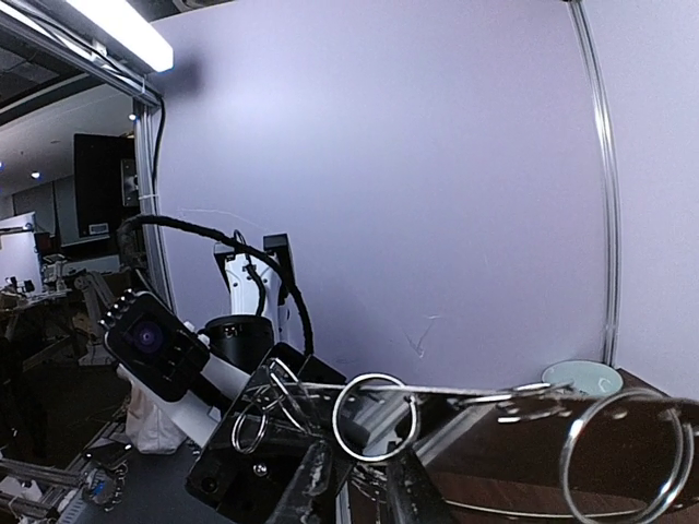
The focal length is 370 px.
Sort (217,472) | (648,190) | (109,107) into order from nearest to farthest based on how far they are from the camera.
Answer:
(217,472), (648,190), (109,107)

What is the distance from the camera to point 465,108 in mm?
693

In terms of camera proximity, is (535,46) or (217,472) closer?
(217,472)

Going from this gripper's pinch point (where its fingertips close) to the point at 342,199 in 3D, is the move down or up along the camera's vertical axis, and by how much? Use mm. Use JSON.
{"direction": "up", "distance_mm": 168}

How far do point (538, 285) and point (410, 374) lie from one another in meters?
0.352

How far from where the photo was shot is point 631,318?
0.711 metres

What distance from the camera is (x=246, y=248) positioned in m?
0.421

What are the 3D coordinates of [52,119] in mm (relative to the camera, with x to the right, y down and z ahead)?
(-3244, -1500, 2876)

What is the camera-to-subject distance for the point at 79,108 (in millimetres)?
2930

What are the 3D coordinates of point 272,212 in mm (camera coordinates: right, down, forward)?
(-155, -88, 690)

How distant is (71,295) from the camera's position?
10.274 ft

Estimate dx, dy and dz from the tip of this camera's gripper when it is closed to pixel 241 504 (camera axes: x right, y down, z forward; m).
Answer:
(-0.057, 0.066, 0.056)

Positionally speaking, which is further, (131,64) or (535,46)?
(535,46)

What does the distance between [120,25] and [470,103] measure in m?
0.653

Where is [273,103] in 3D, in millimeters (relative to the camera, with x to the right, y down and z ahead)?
(-154, -298, 657)

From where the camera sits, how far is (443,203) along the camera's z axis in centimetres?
72.0

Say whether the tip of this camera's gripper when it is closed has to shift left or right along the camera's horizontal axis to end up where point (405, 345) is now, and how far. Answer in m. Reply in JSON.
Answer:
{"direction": "right", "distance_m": 0.106}

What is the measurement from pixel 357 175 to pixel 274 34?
33.6 cm

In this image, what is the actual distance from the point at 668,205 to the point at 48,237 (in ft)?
16.026

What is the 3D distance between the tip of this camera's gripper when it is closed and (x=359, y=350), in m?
0.669

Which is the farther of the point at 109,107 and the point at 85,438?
the point at 109,107

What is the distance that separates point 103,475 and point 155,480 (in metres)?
0.127

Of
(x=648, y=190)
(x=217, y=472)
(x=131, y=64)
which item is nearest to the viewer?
(x=217, y=472)

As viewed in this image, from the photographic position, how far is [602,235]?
30.03 inches

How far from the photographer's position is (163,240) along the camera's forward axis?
26.51 inches

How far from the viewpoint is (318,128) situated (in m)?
0.674

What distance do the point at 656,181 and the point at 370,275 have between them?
0.653m
